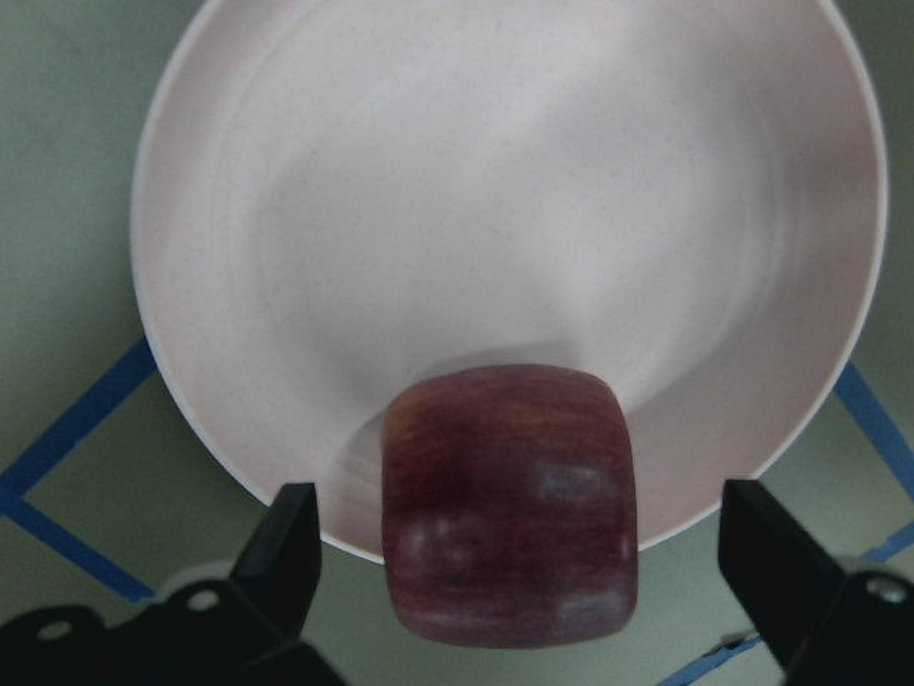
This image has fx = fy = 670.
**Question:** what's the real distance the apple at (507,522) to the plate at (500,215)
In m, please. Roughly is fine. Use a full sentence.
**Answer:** The vector from the apple at (507,522) to the plate at (500,215) has a length of 0.09 m.

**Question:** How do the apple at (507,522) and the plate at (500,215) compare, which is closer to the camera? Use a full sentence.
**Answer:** Of the apple at (507,522) and the plate at (500,215), the one in front from the camera's view is the apple.

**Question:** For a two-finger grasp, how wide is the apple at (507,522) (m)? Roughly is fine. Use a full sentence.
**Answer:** The apple at (507,522) is roughly 0.06 m across.

